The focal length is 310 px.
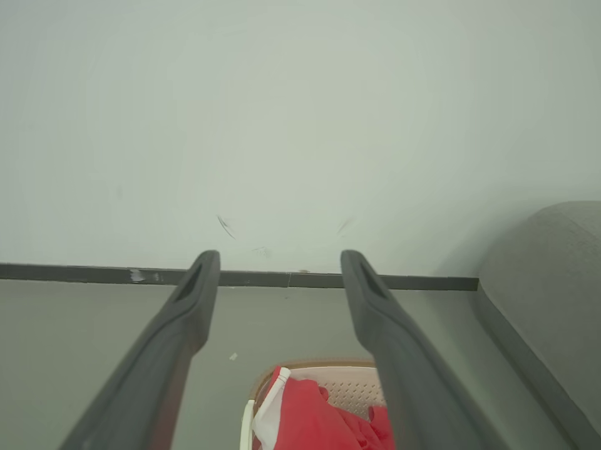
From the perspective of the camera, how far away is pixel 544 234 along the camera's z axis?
0.544 meters

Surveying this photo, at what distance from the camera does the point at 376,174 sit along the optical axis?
586 mm

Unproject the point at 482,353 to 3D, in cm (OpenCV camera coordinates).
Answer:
(39.0, 27.6, 66.0)

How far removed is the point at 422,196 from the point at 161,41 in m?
0.540

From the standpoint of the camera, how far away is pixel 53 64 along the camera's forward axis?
411mm

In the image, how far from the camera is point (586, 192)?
2.198 ft

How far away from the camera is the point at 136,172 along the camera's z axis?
525 mm

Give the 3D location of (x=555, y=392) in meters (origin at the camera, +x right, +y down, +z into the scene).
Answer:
(0.431, 0.284, 0.513)

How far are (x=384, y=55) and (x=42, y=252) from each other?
75.5 centimetres

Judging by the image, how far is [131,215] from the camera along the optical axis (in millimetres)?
575

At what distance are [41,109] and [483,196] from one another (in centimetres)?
83.1

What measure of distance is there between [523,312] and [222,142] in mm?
623

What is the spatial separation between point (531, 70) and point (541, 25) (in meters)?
0.069

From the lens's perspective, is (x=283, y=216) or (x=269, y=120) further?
(x=283, y=216)

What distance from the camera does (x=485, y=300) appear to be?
0.661 m

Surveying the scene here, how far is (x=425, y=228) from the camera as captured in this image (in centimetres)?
68.2

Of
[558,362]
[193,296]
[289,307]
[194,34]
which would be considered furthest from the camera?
[289,307]

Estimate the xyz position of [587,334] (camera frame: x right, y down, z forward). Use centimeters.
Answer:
(43.4, 16.5, 45.9)

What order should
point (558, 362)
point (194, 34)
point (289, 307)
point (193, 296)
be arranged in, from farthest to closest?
point (289, 307) > point (558, 362) > point (194, 34) > point (193, 296)

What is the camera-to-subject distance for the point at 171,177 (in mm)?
540

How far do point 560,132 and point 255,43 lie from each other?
0.588 meters

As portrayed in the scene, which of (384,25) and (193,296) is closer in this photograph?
(193,296)
